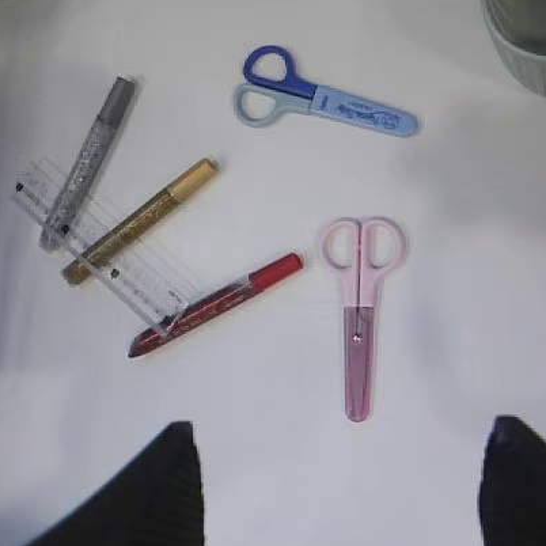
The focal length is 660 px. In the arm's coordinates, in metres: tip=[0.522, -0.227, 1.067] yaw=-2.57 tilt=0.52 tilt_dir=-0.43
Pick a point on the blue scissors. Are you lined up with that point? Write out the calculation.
Blue scissors: at (296, 95)
Going straight down, the gripper lands at: (470, 344)
Offset right in the picture ~ -0.109 m
Offset up in the picture ~ 0.157 m
Picture right, in the arm's axes = (cos(yaw), sin(yaw)) = (cos(-2.57), sin(-2.57)) = (-0.841, -0.541)
Picture up, in the arm's axes = (-sin(yaw), cos(yaw)) = (0.541, -0.841)
Move = offset right * picture right + offset up * picture up = -0.109 * (-0.841, -0.541) + 0.157 * (0.541, -0.841) = (0.177, -0.073) m
Goal = tip + move = (0.522, -0.227) + (0.177, -0.073) = (0.699, -0.300) m
Distance to move = sqrt(0.177**2 + (-0.073)**2) = 0.191 m
Lined up (within 0.02 m)? 0.191 >= 0.02, so no
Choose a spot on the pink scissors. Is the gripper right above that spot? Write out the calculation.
Pink scissors: at (360, 275)
Going straight down, the gripper lands at: (470, 344)
Offset right in the picture ~ -0.067 m
Offset up in the picture ~ 0.042 m
Picture right, in the arm's axes = (cos(yaw), sin(yaw)) = (cos(-2.57), sin(-2.57)) = (-0.841, -0.541)
Picture up, in the arm's axes = (-sin(yaw), cos(yaw)) = (0.541, -0.841)
Move = offset right * picture right + offset up * picture up = -0.067 * (-0.841, -0.541) + 0.042 * (0.541, -0.841) = (0.079, 0.001) m
Goal = tip + move = (0.522, -0.227) + (0.079, 0.001) = (0.601, -0.226) m
Distance to move = sqrt(0.079**2 + 0.001**2) = 0.079 m
Lined up (within 0.02 m)? 0.079 >= 0.02, so no
